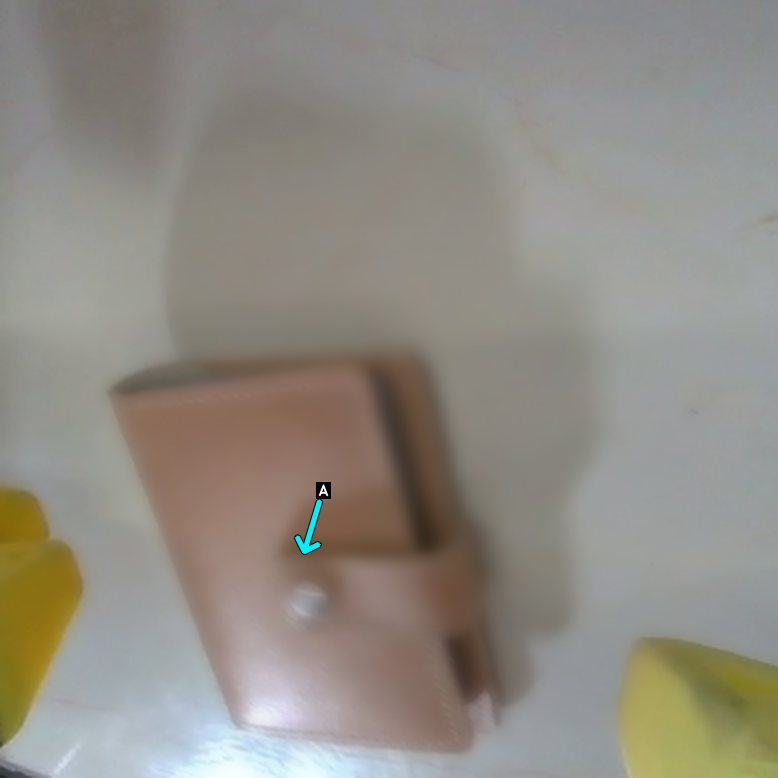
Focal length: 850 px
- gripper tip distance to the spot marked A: 0.10 m
